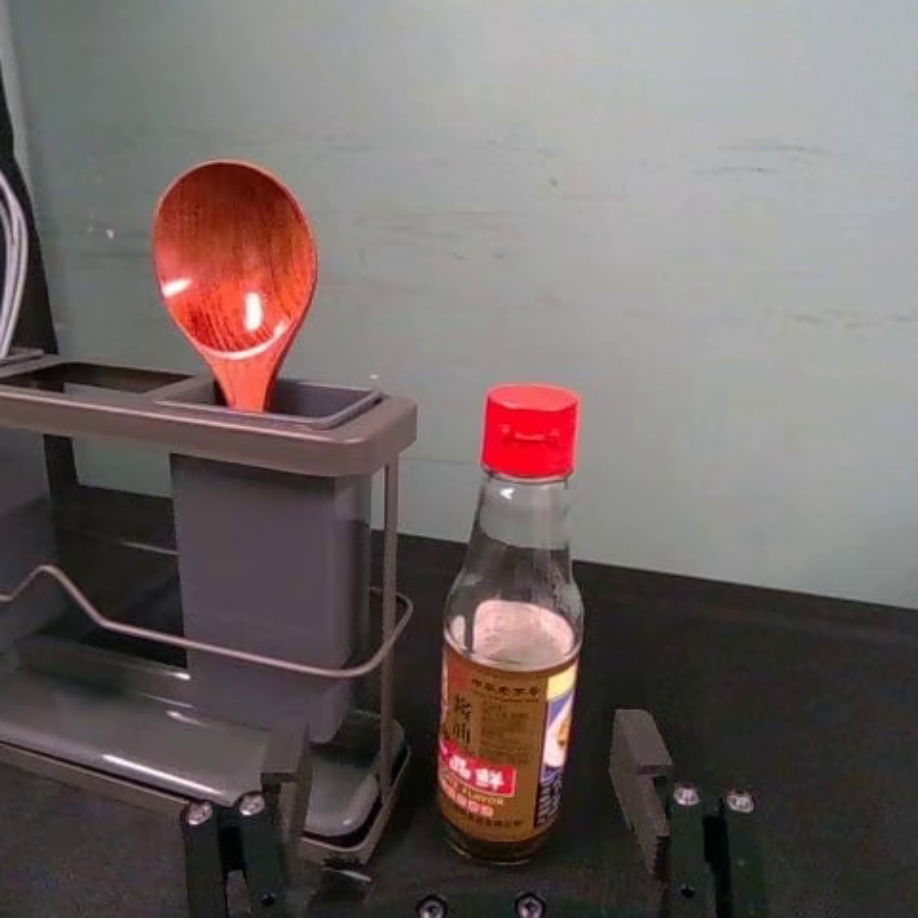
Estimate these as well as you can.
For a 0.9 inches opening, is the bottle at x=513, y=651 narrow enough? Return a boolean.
false
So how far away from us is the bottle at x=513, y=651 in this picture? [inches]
I'd estimate 9.4 inches.
